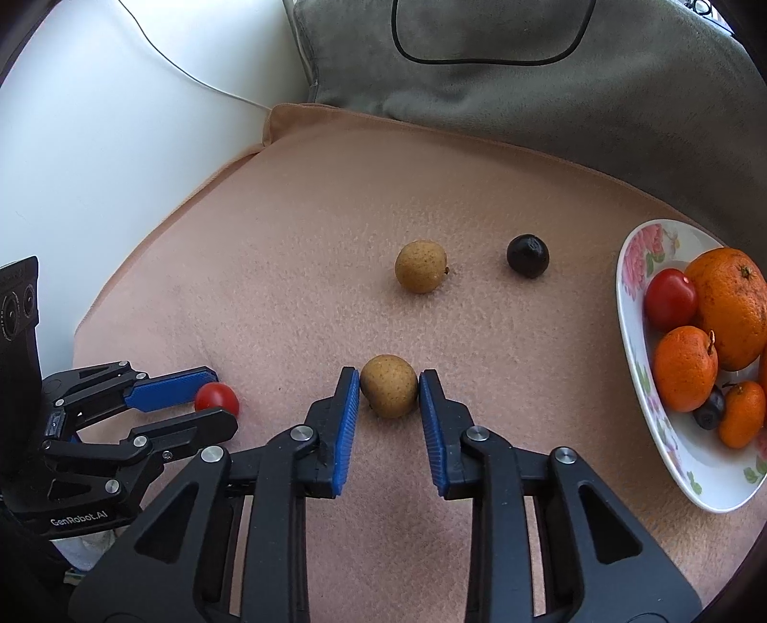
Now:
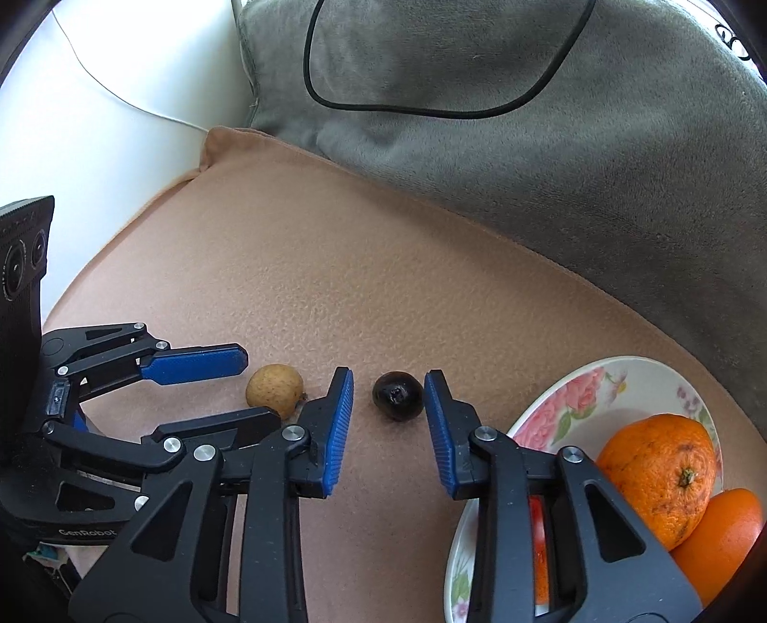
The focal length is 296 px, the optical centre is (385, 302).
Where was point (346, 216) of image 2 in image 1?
[432, 156]
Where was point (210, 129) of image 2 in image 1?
[274, 107]
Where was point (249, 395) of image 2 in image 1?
[402, 264]
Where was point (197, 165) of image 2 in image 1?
[261, 141]
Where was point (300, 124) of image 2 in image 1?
[364, 97]
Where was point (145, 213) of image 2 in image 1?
[212, 184]
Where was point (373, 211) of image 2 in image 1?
[454, 152]
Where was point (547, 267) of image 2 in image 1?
[598, 178]
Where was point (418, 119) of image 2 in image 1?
[484, 77]
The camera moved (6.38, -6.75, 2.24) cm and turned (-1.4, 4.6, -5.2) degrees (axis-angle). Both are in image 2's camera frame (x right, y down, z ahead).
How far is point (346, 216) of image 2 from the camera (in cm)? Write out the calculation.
Same point in image 1: (432, 156)
Lens distortion: too large to triangulate
Depth ≈ 21.4 cm
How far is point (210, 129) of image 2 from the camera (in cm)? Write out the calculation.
Same point in image 1: (274, 107)
Lens distortion: too large to triangulate
Depth ≈ 27.1 cm
